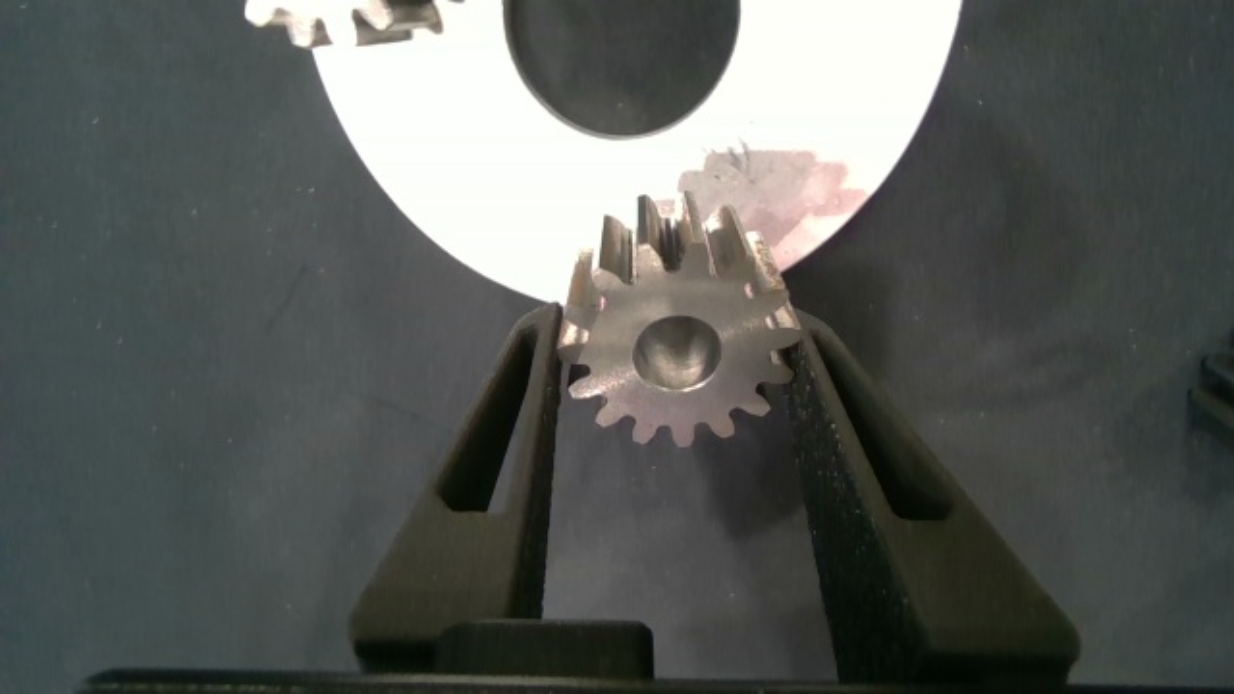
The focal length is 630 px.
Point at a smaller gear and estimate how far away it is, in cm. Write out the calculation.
Position in the image: (679, 357)
Endpoints: (570, 300), (793, 344)
Span in the image = √((793 - 570)² + (344 - 300)²) = 227 px
Physical span ≈ 3.9 cm
Depth = focal length · physical span / span in the image = 630 · 3.9 / 227 = 10.8 cm
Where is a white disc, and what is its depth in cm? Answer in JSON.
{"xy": [444, 157], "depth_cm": 14.6}
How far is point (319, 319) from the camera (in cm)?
17.8
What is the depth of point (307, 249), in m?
0.168
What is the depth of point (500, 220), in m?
0.152
